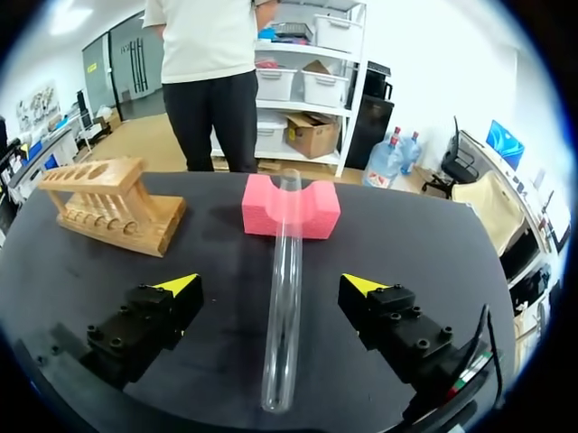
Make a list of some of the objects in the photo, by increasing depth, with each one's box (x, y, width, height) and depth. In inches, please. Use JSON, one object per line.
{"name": "pink foam block", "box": [242, 174, 98, 65], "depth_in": 6.1}
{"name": "white metal shelf", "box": [256, 41, 104, 22], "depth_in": 33.3}
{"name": "white storage bin", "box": [303, 70, 47, 37], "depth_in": 40.0}
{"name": "white storage bin", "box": [256, 69, 41, 32], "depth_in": 40.2}
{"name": "white metal shelf", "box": [256, 100, 95, 17], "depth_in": 44.4}
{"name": "clear plastic water bottle", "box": [363, 127, 41, 62], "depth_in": 47.4}
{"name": "cardboard box", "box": [285, 113, 55, 46], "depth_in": 49.0}
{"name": "white storage bin", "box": [256, 111, 32, 41], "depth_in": 49.7}
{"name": "white metal shelf", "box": [211, 143, 129, 22], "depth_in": 55.8}
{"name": "clear plastic water bottle", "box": [401, 132, 22, 43], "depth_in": 55.8}

